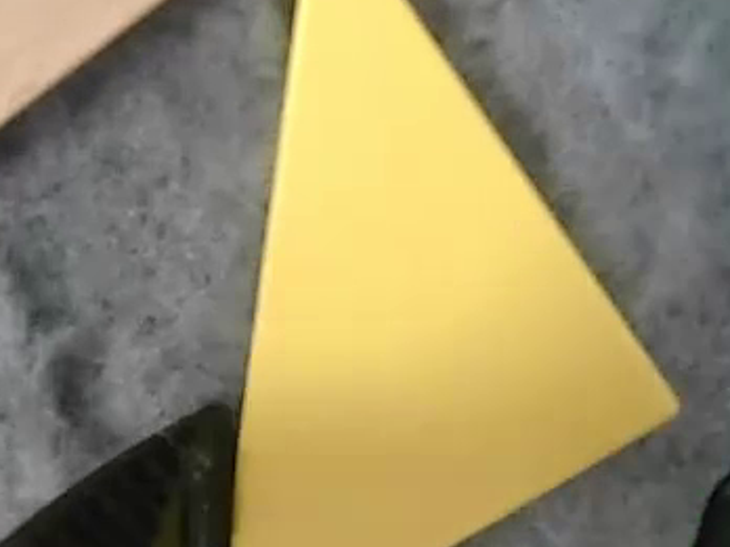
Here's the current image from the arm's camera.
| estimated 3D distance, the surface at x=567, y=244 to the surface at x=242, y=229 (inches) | 3 |
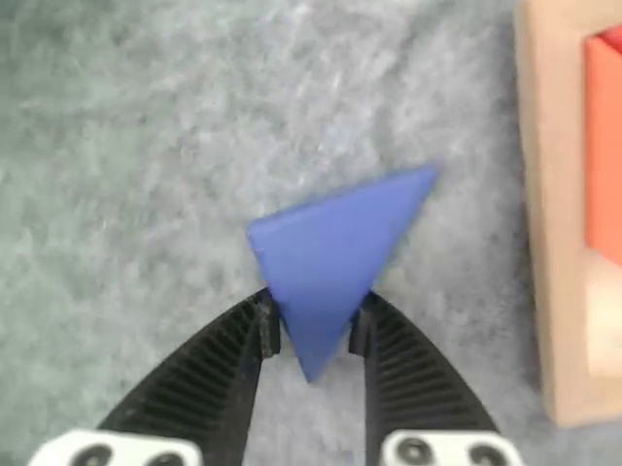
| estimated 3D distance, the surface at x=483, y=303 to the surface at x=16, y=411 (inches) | 6 |
